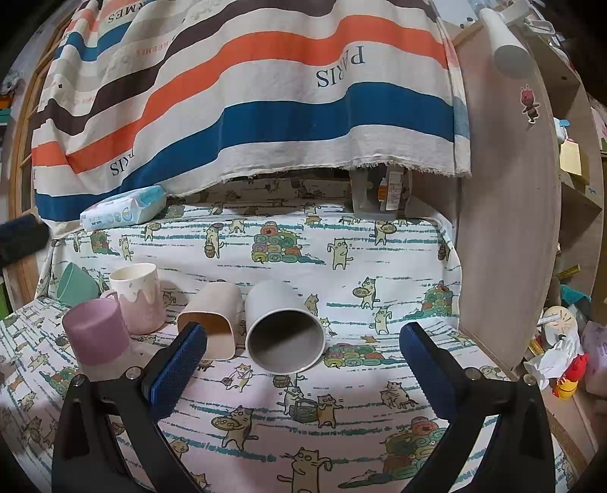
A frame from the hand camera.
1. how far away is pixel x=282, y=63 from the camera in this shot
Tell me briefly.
About 267 mm from the camera.
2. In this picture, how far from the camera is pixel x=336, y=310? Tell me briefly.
370 mm from the camera.
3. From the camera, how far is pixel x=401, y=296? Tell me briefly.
365 mm, roughly.
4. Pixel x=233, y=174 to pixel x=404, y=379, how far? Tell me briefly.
approx 340 mm
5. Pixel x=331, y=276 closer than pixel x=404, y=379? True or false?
false
